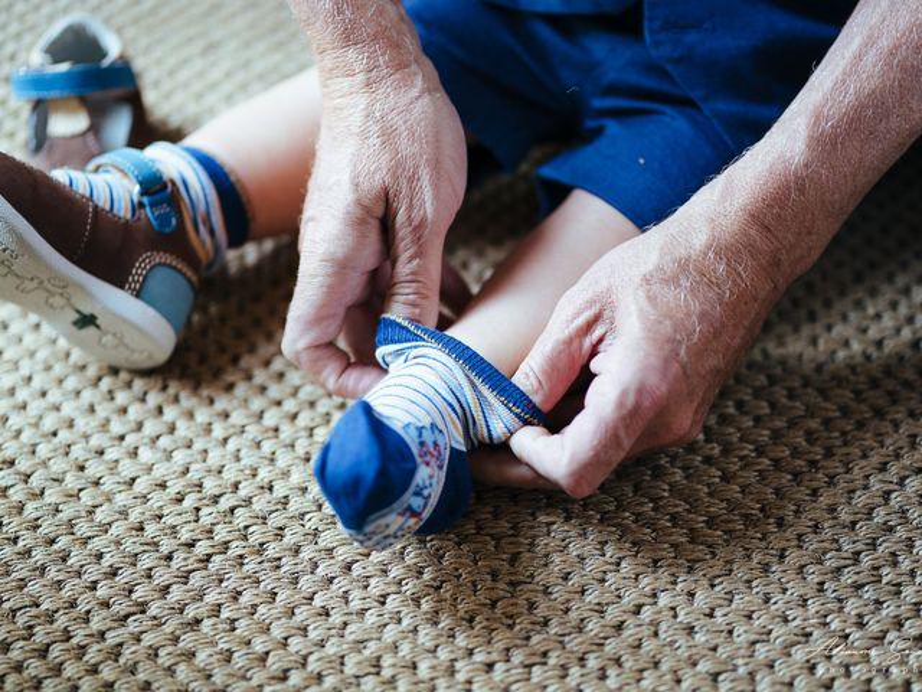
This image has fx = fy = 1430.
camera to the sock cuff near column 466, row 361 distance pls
64.8 cm.
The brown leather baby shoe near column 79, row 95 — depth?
80.6 cm.
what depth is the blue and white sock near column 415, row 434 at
60.7 cm.
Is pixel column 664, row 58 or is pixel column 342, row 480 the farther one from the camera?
Pixel column 664, row 58.
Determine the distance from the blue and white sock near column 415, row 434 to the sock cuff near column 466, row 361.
5.5 cm.
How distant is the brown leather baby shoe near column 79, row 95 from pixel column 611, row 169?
30.9 cm.
